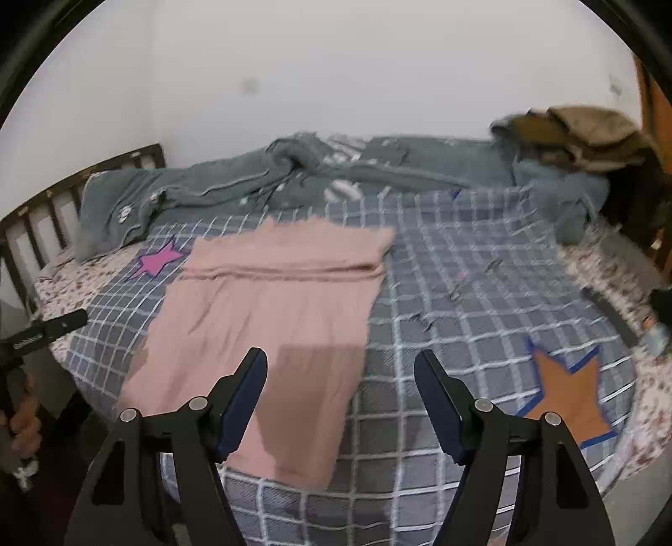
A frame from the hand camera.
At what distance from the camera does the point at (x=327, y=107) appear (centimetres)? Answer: 81.0 centimetres
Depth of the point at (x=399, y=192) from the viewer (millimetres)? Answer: 575 millimetres
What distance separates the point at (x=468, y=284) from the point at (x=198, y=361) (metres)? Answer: 0.374 metres
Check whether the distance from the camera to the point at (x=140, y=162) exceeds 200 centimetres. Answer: no
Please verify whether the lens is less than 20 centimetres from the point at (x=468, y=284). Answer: no
